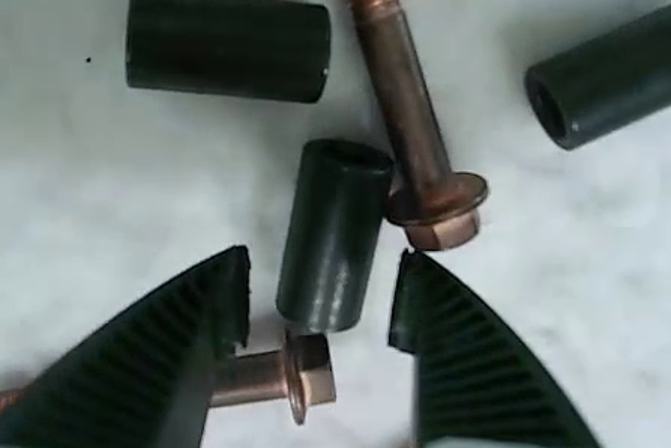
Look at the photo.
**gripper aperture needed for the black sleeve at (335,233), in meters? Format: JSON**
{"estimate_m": 0.017}

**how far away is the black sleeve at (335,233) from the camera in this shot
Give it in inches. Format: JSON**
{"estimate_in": 5.0}

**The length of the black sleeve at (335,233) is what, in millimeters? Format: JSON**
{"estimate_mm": 39}

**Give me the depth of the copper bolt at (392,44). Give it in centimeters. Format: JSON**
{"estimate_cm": 12.4}

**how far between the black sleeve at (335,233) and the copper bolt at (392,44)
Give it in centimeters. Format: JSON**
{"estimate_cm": 3.7}

